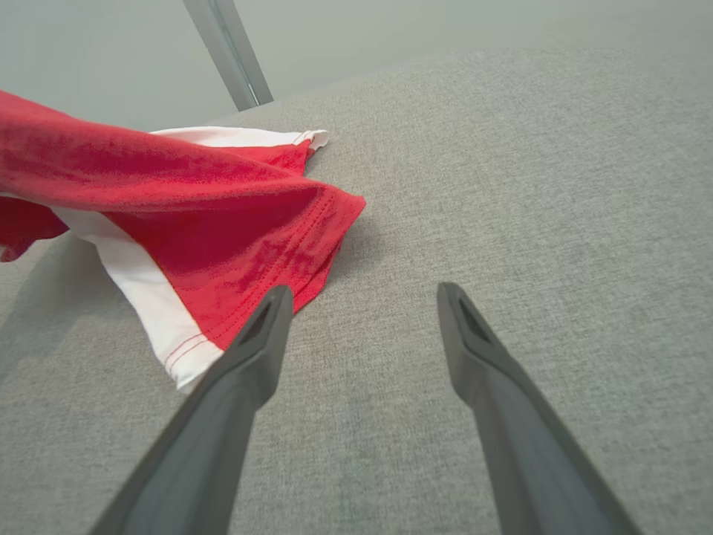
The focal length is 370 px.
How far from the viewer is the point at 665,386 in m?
0.117

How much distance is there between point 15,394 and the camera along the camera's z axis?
0.178 meters

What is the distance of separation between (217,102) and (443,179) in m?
0.631

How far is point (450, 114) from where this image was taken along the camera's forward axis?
0.249 m

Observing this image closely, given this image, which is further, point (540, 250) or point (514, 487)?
point (540, 250)

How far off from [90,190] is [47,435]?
11.3 centimetres

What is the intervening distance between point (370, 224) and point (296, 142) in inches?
3.73

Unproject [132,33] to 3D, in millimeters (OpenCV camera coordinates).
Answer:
(-376, -394, 592)

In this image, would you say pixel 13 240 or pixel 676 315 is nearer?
pixel 676 315

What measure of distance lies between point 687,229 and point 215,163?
201mm

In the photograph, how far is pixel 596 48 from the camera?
10.78 inches

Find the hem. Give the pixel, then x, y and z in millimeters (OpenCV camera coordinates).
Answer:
[187, 356], at (-72, 38, 155)

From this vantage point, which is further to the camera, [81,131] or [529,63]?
[529,63]

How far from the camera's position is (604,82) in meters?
0.235

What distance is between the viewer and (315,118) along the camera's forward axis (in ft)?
0.987

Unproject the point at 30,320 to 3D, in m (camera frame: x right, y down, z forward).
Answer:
(-0.196, 0.032, 0.212)

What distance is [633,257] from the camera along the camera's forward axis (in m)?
0.147

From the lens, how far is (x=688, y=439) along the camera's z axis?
107 mm
